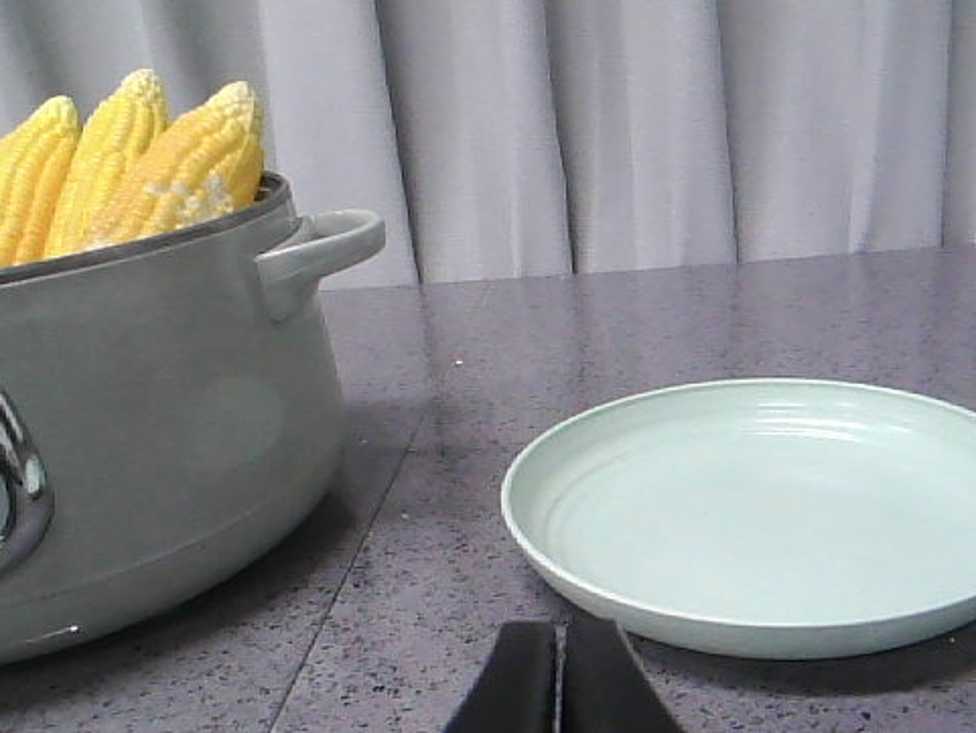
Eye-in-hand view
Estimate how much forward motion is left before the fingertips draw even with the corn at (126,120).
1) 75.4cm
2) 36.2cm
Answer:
2
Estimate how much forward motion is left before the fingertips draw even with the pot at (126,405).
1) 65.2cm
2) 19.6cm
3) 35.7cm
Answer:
2
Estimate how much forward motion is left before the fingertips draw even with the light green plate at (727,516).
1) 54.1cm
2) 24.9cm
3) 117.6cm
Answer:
2
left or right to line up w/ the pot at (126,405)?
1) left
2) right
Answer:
1
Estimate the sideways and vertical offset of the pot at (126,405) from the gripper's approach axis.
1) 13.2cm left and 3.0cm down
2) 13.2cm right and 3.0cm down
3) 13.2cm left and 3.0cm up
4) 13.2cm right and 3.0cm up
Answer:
1
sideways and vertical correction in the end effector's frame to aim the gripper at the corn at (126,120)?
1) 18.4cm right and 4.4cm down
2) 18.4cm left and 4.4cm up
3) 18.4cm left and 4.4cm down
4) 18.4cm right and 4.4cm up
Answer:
2
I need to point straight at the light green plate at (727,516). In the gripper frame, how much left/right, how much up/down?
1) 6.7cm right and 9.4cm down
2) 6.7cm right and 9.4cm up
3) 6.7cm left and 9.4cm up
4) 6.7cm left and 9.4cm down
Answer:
1
